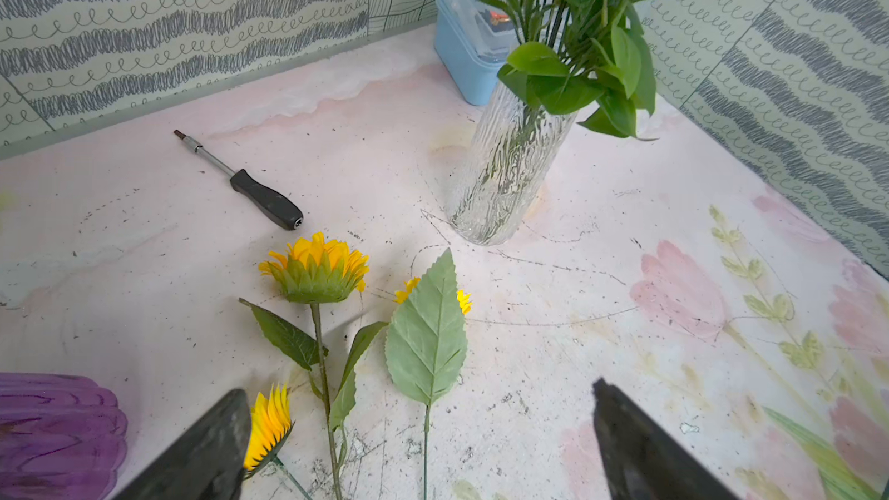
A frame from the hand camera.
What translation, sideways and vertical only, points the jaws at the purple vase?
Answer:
Move the gripper 218 mm left and 110 mm down.
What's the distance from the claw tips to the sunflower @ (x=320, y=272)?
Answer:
Close to 231 mm.
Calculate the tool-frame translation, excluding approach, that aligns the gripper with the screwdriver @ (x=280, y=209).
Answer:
To line the gripper up with the screwdriver @ (x=280, y=209) in its own frame, it should move 142 mm left and 92 mm down.
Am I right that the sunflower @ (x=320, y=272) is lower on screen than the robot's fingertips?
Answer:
No.
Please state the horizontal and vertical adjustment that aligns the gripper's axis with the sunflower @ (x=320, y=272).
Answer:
The in-plane displacement from the gripper axis to the sunflower @ (x=320, y=272) amounts to 84 mm left and 104 mm down.
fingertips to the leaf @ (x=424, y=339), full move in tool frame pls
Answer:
In the tool frame, the offset from the fingertips to the leaf @ (x=424, y=339) is 2 mm right, 150 mm down and 164 mm forward.
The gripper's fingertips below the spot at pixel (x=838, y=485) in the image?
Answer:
No.
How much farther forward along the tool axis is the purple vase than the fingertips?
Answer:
59 mm from the fingertips.
